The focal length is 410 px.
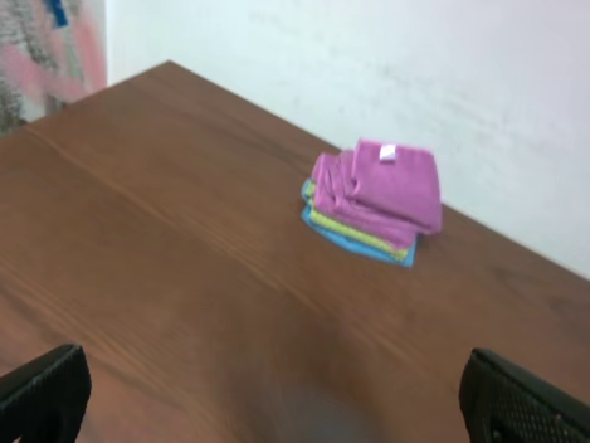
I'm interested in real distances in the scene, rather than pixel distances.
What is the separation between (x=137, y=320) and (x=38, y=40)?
28.11 inches

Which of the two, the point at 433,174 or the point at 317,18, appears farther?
the point at 317,18

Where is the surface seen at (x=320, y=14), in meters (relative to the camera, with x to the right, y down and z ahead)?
(0.043, -0.361, 0.714)

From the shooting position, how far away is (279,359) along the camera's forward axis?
450 mm

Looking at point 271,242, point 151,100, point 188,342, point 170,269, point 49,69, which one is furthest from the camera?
point 49,69

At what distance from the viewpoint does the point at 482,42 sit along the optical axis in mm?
631

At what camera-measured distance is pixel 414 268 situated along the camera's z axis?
607mm

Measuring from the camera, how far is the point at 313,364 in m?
0.458

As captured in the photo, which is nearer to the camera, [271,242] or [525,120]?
[271,242]

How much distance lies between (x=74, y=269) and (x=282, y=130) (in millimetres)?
444

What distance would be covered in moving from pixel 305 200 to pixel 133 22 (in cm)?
61.5

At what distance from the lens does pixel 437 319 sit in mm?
555

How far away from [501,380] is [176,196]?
537 millimetres

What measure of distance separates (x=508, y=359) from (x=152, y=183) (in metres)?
0.536

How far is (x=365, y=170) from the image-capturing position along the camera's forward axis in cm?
54.4

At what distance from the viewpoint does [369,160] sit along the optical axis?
21.70 inches

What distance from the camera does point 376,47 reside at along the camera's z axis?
700 mm

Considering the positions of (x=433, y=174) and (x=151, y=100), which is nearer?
(x=433, y=174)

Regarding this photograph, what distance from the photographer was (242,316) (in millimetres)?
473

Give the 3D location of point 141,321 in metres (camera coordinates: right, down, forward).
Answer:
(-0.166, 0.108, 0.432)

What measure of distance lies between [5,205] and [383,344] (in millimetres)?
494

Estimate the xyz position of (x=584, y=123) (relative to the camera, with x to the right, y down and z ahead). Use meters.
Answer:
(0.429, -0.145, 0.628)

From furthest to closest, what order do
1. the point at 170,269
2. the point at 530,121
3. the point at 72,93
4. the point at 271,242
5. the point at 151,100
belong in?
the point at 72,93
the point at 151,100
the point at 530,121
the point at 271,242
the point at 170,269
